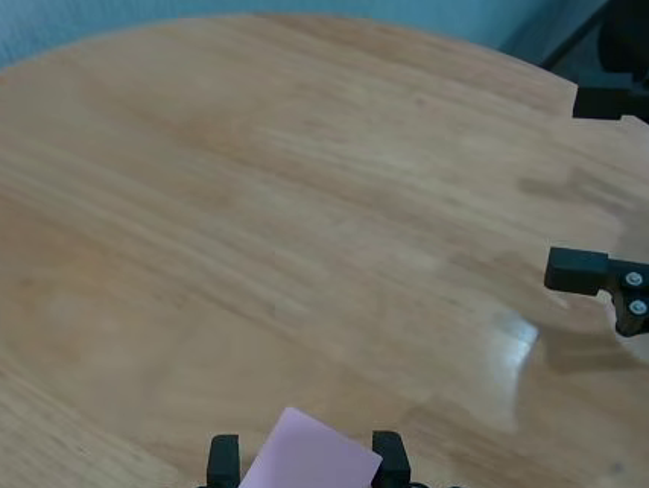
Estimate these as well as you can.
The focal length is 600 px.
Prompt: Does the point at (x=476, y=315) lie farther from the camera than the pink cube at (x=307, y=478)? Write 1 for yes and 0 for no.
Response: 1

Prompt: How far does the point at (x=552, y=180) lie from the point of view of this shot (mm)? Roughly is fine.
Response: It's roughly 336 mm from the lens.

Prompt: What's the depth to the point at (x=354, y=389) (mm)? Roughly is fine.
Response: 266 mm or so.

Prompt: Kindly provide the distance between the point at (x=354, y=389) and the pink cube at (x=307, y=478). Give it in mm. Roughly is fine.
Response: It comes to 114 mm.

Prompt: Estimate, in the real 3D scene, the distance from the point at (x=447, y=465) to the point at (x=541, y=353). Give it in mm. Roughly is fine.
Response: About 71 mm, straight-line.

